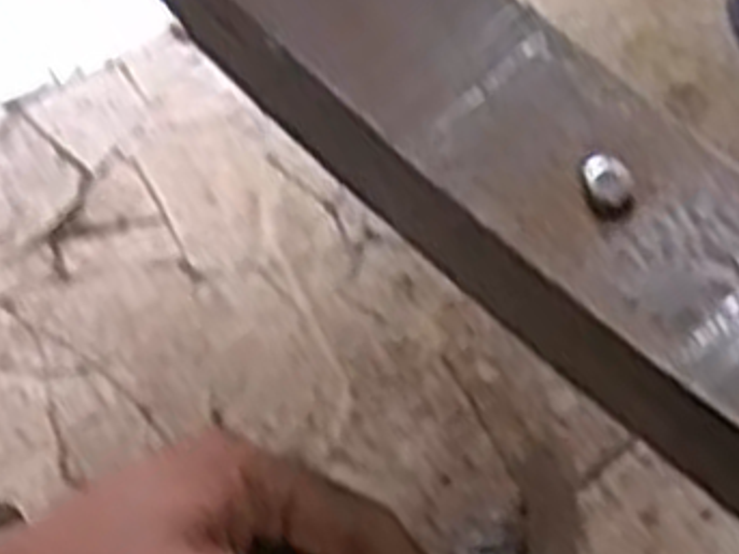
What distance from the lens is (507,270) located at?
0.41 m

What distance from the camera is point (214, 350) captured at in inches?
26.09

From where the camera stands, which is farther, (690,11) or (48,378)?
(690,11)

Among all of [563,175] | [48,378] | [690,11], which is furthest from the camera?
[690,11]

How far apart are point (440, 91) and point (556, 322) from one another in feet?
0.23

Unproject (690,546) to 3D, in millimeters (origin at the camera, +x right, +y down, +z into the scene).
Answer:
(126, 105, 628)

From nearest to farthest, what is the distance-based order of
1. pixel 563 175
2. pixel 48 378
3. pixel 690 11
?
1. pixel 563 175
2. pixel 48 378
3. pixel 690 11

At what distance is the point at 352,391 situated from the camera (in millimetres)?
655

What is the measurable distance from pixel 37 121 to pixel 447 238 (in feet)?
1.15

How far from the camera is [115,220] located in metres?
0.69

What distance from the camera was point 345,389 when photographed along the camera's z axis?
0.66m

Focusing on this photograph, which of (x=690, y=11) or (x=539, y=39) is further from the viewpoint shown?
(x=690, y=11)

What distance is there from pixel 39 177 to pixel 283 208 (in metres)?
0.11

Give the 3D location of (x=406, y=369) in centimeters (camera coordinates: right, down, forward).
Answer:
(1.5, 3.8, 66.0)

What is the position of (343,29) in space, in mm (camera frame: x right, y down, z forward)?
(-7, -66, 422)

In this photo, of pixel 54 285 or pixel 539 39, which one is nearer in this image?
pixel 539 39

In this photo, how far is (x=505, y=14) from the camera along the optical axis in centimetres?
43.0

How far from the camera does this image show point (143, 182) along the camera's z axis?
2.301 feet

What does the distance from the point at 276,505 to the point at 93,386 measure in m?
0.24

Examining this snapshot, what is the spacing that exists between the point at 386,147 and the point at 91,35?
37.0cm

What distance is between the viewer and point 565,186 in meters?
0.41

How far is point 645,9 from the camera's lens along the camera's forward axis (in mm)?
750

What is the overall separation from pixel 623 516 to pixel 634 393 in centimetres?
24.4
